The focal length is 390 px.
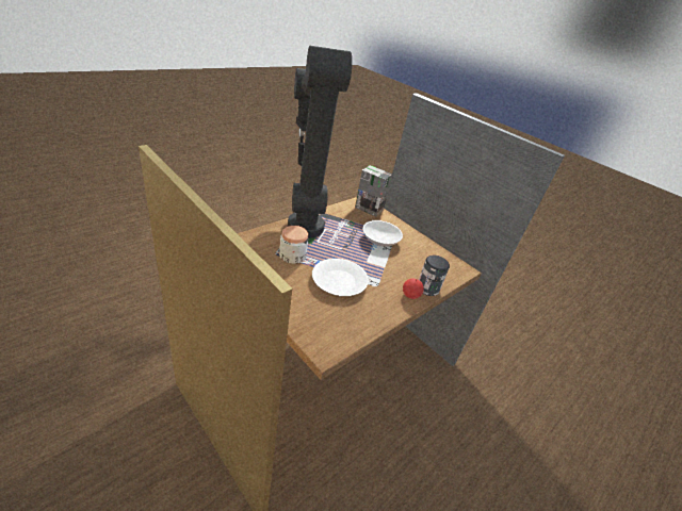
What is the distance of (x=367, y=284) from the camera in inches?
46.72

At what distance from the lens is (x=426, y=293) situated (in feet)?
3.984

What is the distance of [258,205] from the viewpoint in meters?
2.700

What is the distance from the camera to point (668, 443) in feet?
5.569

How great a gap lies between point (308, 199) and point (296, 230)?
0.417 feet

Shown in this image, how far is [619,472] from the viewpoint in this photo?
5.104ft

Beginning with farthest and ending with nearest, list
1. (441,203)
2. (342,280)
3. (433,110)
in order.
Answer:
(441,203) → (433,110) → (342,280)

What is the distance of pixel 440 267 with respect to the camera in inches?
45.75

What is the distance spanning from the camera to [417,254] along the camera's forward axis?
1.390 m

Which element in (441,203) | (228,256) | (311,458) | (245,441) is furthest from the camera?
(441,203)

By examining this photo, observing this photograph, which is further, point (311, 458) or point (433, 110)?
point (433, 110)

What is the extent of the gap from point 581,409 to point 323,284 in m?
1.412

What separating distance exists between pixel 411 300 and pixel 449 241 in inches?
21.41

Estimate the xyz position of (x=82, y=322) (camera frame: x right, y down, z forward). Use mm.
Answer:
(-1128, 291, 1722)

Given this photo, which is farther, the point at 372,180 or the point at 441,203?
the point at 441,203

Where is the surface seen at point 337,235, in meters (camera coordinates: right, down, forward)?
(-0.013, -0.070, 1.407)

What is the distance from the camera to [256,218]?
257.2 centimetres

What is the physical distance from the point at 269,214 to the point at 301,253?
4.860ft

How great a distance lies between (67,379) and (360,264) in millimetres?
1210

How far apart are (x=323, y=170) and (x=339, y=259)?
284 mm

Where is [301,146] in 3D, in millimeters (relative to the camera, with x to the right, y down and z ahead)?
(-155, -424, 1532)

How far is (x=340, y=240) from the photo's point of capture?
138.9 cm

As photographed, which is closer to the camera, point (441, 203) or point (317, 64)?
point (317, 64)
